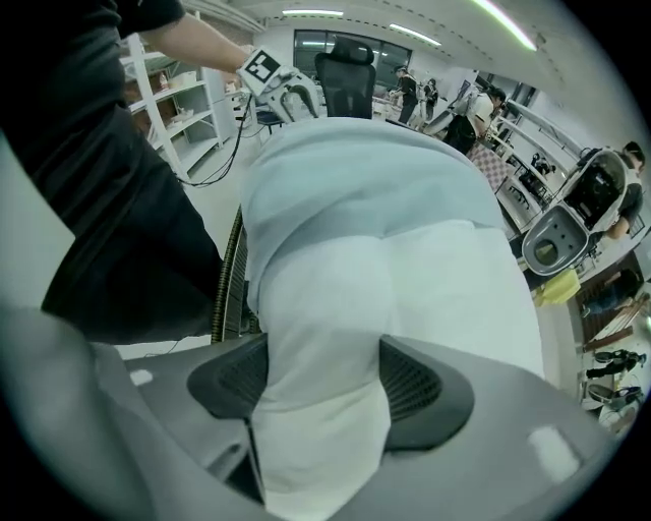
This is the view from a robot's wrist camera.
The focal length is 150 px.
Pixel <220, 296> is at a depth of 0.20 meters.
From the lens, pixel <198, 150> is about 1.41 meters away.
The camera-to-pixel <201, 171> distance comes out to 1.44 meters.
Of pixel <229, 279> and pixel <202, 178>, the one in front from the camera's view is pixel <229, 279>.
